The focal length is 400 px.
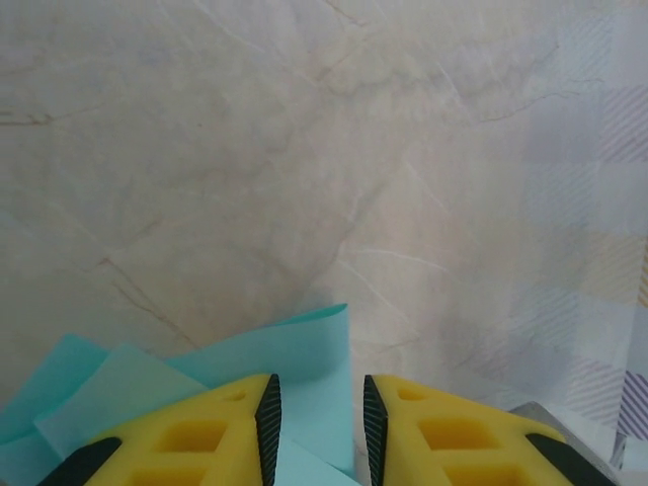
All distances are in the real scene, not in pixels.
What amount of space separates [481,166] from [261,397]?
12.1 centimetres

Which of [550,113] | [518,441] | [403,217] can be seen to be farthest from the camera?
[550,113]

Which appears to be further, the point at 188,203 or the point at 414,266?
the point at 414,266

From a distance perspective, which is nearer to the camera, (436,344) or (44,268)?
(44,268)

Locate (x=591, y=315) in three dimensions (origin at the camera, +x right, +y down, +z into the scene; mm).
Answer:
(212, 55, 305)

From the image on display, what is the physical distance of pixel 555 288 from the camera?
236 millimetres

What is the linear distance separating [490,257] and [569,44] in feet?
0.39

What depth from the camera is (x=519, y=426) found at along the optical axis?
0.214 feet

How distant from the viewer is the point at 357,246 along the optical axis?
111 millimetres

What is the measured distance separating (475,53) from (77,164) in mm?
132

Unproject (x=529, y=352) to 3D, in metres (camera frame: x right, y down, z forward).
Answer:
(0.117, 0.060, 0.220)

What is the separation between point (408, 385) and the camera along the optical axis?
0.08 meters

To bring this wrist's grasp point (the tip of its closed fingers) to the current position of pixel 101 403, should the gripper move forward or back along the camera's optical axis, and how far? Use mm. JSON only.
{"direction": "back", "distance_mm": 24}

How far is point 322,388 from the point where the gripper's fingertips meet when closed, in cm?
1.7

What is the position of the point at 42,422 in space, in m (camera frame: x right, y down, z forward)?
(-0.044, 0.029, 0.063)

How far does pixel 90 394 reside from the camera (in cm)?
6.7

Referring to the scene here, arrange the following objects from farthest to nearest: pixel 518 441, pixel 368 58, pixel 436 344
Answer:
1. pixel 436 344
2. pixel 368 58
3. pixel 518 441

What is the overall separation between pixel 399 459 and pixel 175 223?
5.7 cm

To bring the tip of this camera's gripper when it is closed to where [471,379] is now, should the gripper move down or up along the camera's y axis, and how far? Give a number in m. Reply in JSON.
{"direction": "down", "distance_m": 0.024}

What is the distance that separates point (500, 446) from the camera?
0.198 ft

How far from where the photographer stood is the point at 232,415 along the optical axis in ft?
0.23

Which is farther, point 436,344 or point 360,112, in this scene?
point 436,344

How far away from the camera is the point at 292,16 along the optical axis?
86 millimetres

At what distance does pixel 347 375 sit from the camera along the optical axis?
0.12 meters

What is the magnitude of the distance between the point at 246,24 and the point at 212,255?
0.154 ft

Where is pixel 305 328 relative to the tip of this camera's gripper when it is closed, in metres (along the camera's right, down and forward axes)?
(-0.004, -0.014, 0.007)
